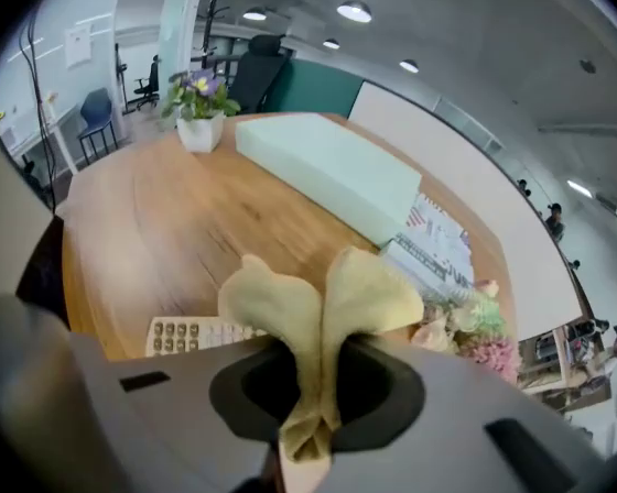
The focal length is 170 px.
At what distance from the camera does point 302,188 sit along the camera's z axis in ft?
0.837

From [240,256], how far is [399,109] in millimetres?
897

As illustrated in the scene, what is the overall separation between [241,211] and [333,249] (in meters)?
0.132

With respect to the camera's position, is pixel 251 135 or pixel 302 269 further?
pixel 251 135

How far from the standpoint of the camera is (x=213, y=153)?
27.6cm

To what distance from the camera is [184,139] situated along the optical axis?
0.239 m

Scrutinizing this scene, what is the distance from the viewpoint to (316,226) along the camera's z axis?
9.14 inches

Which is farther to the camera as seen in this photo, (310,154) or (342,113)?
(342,113)

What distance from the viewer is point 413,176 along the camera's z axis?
0.300 metres

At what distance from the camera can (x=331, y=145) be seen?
27.3cm

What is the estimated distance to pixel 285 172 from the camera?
0.255 meters

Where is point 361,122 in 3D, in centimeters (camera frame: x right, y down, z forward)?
(26.2, -63.5, 70.0)

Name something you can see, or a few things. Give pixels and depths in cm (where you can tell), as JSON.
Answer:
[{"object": "calculator", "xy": [192, 338]}, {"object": "small white pot", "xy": [198, 131], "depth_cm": 23.2}, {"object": "printed booklet", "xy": [439, 243], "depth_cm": 23.3}, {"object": "yellow cloth", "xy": [356, 294]}]

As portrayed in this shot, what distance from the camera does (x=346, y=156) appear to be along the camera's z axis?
0.260 metres

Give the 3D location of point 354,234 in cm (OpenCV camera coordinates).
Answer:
(6.8, -1.7, 24.0)

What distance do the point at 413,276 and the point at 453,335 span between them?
0.089 m

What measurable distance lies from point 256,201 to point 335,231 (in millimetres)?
122

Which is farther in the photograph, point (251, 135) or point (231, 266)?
point (251, 135)
